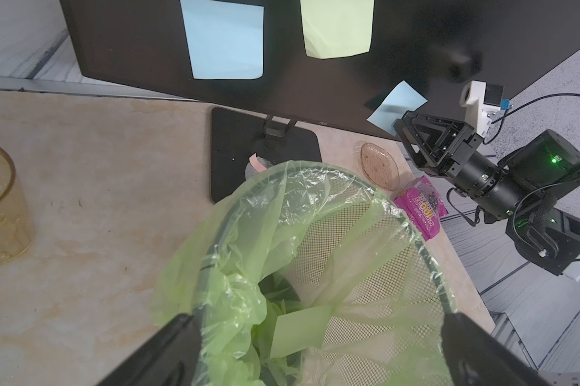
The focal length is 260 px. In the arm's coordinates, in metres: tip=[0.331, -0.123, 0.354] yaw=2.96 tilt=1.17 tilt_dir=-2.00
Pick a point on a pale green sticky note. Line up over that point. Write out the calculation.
Pale green sticky note: at (335, 0)
Going straight down, the gripper lands at: (234, 336)
Error right in the image ≈ 0.026 m
Error up in the image ≈ 0.258 m
Image right, in the arm's axes = (cos(yaw), sin(yaw)) = (cos(2.96), sin(2.96)) = (-0.984, 0.181)
Image up, in the arm's axes = (-sin(yaw), cos(yaw)) = (-0.181, -0.984)
Move = error right × image right + error up × image up = 0.026 × (-0.984, 0.181) + 0.258 × (-0.181, -0.984) = (-0.072, -0.249) m
Goal = tip + move = (0.331, -0.123) + (-0.072, -0.249) = (0.259, -0.372) m
Distance to move = √((-0.072)² + (-0.249)²) = 0.259 m
Already lined up (within 0.02 m)? 0.259 ≥ 0.02, so no
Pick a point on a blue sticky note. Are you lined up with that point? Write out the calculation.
Blue sticky note: at (223, 26)
Going straight down, the gripper lands at: (234, 336)
Error right in the image ≈ -0.063 m
Error up in the image ≈ 0.244 m
Image right, in the arm's axes = (cos(yaw), sin(yaw)) = (cos(2.96), sin(2.96)) = (-0.984, 0.181)
Image up, in the arm's axes = (-sin(yaw), cos(yaw)) = (-0.181, -0.984)
Move = error right × image right + error up × image up = -0.063 × (-0.984, 0.181) + 0.244 × (-0.181, -0.984) = (0.018, -0.251) m
Goal = tip + move = (0.331, -0.123) + (0.018, -0.251) = (0.349, -0.374) m
Distance to move = √(0.018² + (-0.251)²) = 0.252 m
Lined up (within 0.02 m)? 0.252 ≥ 0.02, so no
